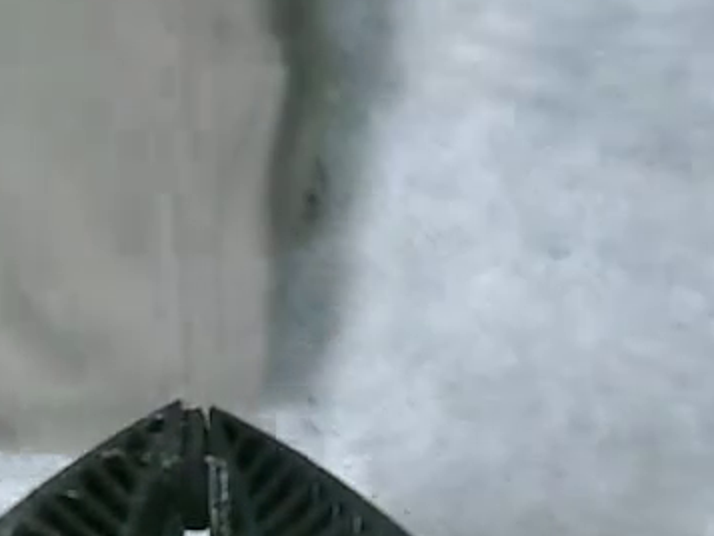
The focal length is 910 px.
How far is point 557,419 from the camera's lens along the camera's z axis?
0.821 ft

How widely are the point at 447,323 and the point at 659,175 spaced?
0.063 meters

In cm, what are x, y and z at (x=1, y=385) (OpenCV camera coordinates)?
(-9.2, 3.0, 22.6)

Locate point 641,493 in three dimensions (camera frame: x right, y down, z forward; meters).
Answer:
(0.079, 0.063, 0.260)

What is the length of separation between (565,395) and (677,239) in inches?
1.93

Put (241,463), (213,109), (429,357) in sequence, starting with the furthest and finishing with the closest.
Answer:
(429,357)
(213,109)
(241,463)

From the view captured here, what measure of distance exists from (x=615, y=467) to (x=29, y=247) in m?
0.167

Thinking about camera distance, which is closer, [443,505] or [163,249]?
[163,249]

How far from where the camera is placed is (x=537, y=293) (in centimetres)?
23.9

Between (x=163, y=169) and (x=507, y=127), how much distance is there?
84 millimetres

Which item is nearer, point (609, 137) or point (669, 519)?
point (609, 137)

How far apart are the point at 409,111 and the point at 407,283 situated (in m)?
0.043

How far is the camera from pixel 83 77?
20.7 cm

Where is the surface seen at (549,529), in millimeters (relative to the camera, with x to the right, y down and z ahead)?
(54, 74, 260)

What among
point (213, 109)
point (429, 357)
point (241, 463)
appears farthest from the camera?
point (429, 357)

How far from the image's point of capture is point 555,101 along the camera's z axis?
225mm

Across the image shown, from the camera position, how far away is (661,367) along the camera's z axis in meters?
0.250

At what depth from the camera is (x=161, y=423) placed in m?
0.129

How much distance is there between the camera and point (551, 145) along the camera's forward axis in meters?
0.228

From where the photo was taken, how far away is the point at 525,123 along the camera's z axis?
22.6 cm

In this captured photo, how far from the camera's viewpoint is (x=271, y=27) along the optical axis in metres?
0.210

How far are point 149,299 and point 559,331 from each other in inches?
4.20

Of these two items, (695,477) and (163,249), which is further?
(695,477)
